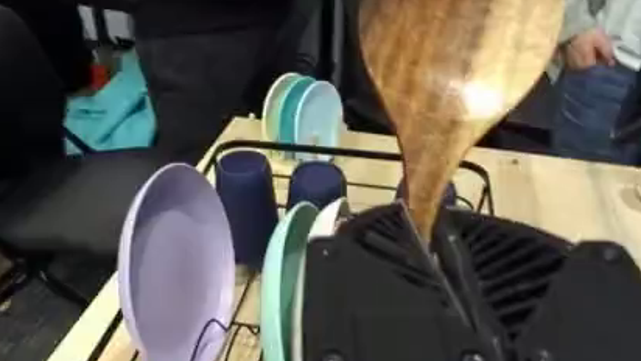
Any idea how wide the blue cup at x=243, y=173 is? It measures about 51 mm.
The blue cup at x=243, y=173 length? That's around 125 mm.
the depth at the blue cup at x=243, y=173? It's 550 mm away.
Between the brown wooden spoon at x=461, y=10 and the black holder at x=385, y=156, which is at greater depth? The black holder, I'd say.
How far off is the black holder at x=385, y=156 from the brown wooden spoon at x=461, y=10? Close to 447 mm.
